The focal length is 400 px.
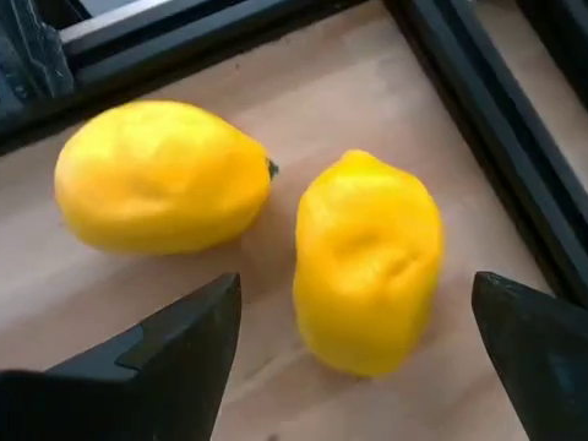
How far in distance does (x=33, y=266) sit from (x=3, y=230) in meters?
0.02

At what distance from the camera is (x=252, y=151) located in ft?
0.44

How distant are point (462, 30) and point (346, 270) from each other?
0.382ft

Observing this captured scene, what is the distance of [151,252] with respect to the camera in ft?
0.44

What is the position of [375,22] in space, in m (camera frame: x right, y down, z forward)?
(0.037, -0.090, 0.179)

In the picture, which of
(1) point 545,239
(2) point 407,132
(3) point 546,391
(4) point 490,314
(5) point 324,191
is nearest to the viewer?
(3) point 546,391

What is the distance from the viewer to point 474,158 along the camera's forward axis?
164 millimetres

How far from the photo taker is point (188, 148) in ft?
0.40

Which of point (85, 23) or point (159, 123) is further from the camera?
point (85, 23)

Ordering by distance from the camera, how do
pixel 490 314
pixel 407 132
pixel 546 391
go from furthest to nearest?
1. pixel 407 132
2. pixel 490 314
3. pixel 546 391

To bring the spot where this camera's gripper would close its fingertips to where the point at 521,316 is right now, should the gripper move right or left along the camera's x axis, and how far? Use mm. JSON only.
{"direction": "right", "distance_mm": 28}

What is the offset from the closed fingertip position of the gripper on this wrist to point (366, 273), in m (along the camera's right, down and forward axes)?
(0.001, -0.004, 0.006)

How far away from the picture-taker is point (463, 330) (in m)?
0.15

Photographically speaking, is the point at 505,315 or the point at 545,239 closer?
the point at 505,315

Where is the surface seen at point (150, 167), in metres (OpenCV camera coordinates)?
(-0.042, -0.016, 0.121)

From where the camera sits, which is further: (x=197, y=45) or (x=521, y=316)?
(x=197, y=45)

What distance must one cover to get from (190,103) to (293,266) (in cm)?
8.2

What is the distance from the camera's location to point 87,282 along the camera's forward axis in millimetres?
161

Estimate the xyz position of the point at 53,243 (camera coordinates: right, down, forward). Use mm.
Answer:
(-95, 9, 165)

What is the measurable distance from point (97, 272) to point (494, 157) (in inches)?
6.51

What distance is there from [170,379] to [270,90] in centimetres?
13.4

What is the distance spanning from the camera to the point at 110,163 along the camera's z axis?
12.2 centimetres

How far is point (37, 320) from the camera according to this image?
6.27 inches

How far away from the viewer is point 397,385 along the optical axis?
0.484 ft

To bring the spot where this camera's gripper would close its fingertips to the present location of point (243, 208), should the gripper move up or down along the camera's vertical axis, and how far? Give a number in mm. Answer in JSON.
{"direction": "up", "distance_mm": 23}

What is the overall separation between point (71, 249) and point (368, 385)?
0.13 m

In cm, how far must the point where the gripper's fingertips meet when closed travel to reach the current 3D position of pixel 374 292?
0.6
